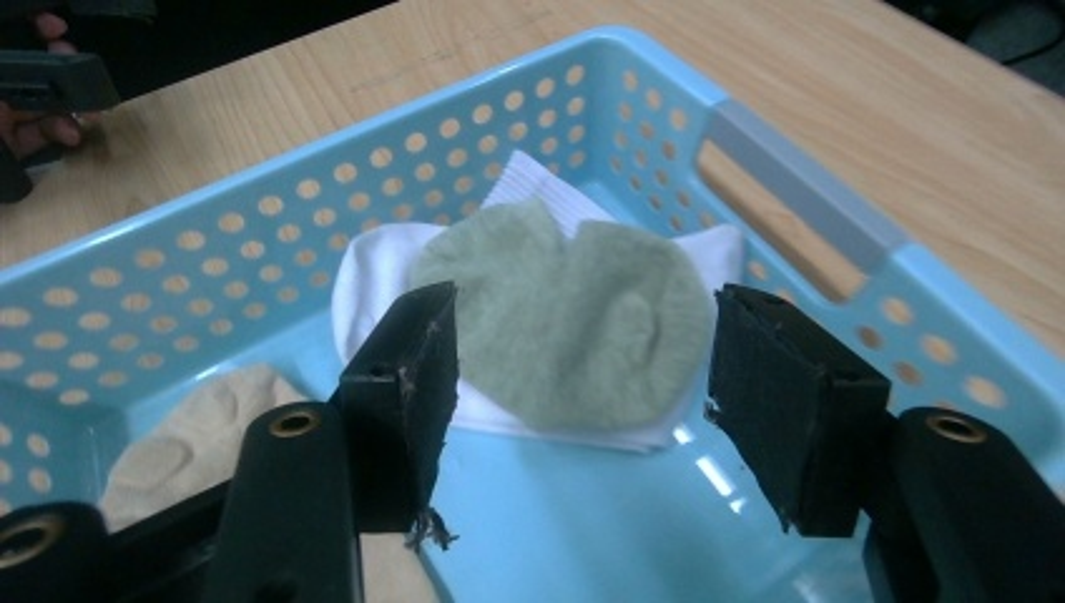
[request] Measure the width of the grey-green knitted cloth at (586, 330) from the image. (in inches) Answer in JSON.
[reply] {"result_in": 3.1}
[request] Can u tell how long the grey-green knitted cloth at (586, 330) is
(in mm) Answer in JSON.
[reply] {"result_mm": 119}
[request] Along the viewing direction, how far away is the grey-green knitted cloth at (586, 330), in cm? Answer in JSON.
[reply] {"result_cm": 20.6}
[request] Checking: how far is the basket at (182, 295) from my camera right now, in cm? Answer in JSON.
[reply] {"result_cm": 21.0}
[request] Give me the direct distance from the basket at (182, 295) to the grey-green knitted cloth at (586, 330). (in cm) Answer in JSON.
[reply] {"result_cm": 15.7}
